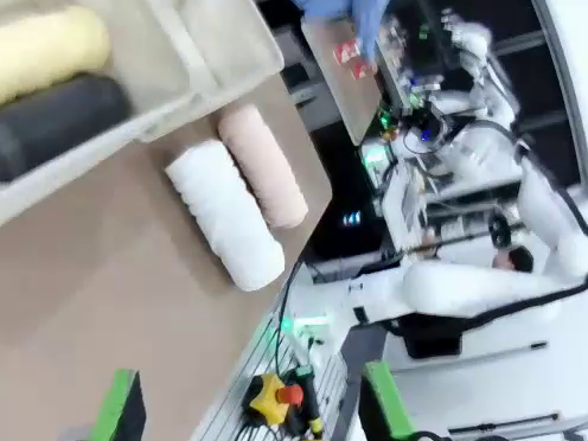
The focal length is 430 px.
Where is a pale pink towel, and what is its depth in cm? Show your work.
Location: (244, 133)
Opposite edges: (233, 110), (296, 226)
Size in pixels = √((296 − 233)² + (226 − 110)²) = 132 px
True size ≈ 21.7 cm
Distance = focal length × true size / size in pixels = 430 × 21.7 / 132 = 70.7 cm
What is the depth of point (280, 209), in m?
0.700
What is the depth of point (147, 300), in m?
0.479
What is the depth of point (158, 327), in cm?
48.3
